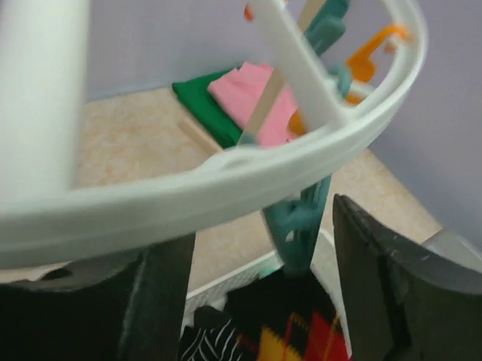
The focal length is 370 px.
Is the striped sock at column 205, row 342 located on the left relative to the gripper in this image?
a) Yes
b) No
a
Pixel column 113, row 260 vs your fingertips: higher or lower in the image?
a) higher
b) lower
b
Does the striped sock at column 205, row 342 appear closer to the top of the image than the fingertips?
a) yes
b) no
b
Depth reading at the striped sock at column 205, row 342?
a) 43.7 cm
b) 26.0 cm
a
